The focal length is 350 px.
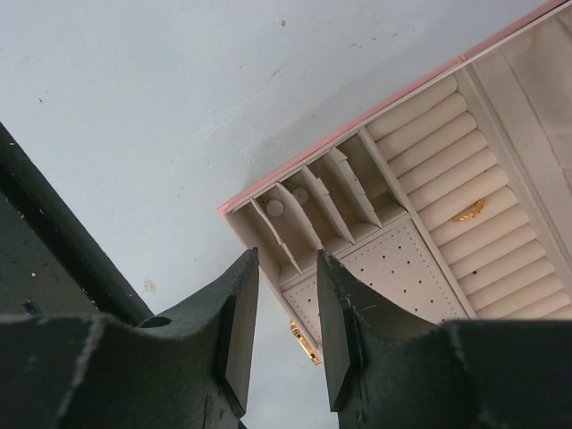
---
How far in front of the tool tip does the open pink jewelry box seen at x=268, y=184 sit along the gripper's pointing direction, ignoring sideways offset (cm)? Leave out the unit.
7.1
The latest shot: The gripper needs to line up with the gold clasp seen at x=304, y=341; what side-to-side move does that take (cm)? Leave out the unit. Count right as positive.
+1.1
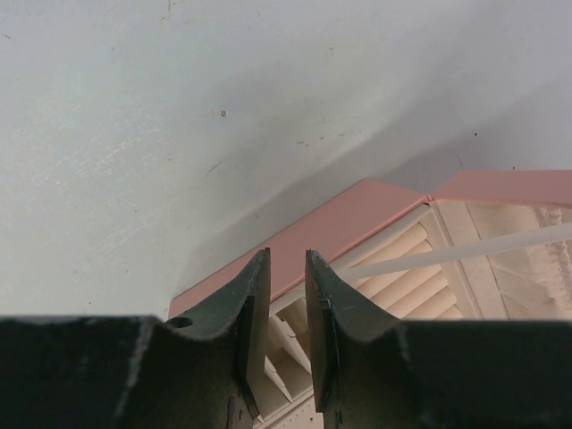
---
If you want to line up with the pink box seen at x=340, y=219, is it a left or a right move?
right
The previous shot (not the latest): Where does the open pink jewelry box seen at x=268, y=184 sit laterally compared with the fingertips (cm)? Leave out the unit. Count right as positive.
-1.2
